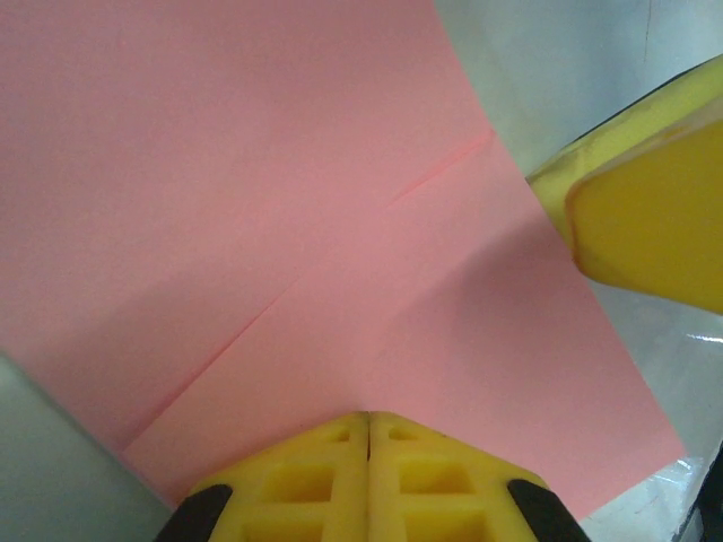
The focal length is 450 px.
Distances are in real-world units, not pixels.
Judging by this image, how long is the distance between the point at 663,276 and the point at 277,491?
0.209ft

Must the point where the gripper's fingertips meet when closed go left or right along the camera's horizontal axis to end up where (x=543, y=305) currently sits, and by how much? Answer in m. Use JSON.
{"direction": "right", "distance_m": 0.047}

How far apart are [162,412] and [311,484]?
27 mm

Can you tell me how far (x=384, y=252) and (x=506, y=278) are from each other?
1.48 inches

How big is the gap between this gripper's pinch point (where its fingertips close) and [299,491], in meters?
0.02

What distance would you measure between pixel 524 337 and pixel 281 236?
73mm

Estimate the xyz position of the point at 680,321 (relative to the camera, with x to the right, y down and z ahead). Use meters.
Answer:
(0.141, 0.023, 0.194)

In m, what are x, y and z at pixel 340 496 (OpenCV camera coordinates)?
(-0.003, 0.031, 0.061)

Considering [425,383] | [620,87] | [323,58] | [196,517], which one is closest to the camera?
[196,517]

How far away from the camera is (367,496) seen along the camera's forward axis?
0.200 feet

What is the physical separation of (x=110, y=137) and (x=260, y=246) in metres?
0.03

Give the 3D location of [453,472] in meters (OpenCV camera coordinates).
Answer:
(0.015, 0.032, 0.071)

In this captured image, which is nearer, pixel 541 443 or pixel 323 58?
pixel 323 58

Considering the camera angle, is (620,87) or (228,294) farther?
(620,87)

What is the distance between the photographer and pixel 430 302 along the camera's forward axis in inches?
4.02

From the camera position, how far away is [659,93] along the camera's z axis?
0.10 m

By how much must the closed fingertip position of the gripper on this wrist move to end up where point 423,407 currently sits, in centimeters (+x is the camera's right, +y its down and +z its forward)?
(1.3, -0.3, 1.0)

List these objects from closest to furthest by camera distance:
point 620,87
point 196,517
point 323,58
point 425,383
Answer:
point 196,517, point 323,58, point 425,383, point 620,87

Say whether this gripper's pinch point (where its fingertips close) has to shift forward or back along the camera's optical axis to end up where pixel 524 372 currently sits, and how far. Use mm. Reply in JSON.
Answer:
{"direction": "forward", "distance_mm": 25}

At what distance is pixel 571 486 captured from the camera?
0.12 metres

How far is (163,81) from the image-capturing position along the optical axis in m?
0.07

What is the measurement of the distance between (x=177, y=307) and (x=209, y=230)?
0.01m

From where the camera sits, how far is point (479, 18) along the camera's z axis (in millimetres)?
104

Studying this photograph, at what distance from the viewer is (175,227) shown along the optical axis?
0.07 meters

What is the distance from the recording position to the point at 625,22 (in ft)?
0.47

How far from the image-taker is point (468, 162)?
106 mm

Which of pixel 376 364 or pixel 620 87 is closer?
pixel 376 364
